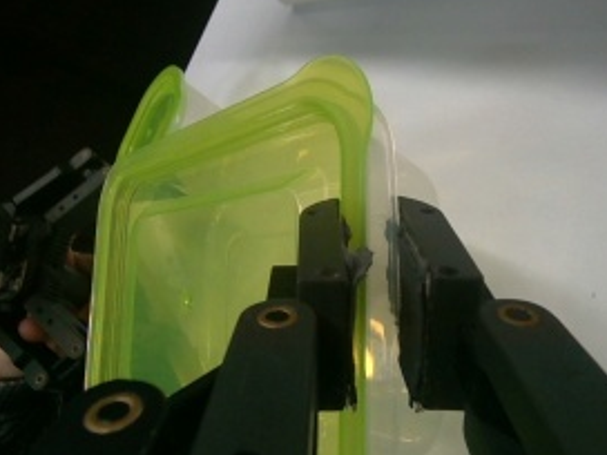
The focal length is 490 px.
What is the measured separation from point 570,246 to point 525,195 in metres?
0.026

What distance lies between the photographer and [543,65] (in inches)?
7.02

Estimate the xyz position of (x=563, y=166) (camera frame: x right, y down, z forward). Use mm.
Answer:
(89, -21, 161)

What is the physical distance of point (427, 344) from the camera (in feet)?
0.261

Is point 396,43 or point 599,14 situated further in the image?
point 396,43

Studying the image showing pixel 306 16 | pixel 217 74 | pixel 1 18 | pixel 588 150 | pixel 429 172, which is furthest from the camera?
pixel 1 18

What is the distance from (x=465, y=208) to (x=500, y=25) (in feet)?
0.269

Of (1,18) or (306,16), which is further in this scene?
(1,18)

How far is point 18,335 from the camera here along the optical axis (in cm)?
27.2

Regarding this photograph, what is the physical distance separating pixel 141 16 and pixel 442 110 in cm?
111.8

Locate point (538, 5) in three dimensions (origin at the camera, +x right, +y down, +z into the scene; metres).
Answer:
(0.095, -0.090, 0.187)

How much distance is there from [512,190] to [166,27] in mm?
1179

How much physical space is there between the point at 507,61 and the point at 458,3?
0.052 m

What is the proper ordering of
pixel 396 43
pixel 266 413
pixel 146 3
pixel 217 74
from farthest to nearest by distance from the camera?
pixel 146 3
pixel 217 74
pixel 396 43
pixel 266 413

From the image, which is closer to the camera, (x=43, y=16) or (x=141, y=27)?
(x=43, y=16)

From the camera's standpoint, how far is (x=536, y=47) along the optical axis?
18.3 cm

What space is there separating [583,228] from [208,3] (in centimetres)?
122.7

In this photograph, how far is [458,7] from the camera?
22.4 cm

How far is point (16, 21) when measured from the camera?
3.342 feet

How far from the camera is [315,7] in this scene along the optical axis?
0.340 meters

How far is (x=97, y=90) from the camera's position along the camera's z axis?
1149 millimetres

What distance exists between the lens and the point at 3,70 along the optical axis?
103.4 cm

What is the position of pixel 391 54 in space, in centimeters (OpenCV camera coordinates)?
(4.7, -9.3, 25.5)
